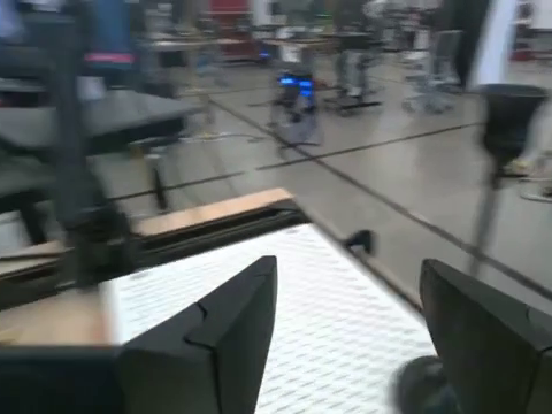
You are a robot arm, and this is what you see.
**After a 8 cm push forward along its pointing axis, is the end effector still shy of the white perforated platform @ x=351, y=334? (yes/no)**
Yes.

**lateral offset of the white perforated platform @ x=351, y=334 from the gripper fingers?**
I need to move sideways to line up with the white perforated platform @ x=351, y=334, and the move is 1.9 cm right.

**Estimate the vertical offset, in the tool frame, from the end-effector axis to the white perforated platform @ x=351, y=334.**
The up/down move of the end effector in its own frame that lines it up with the white perforated platform @ x=351, y=334 is 14.8 cm down.

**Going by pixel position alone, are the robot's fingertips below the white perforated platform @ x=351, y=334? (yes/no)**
No.

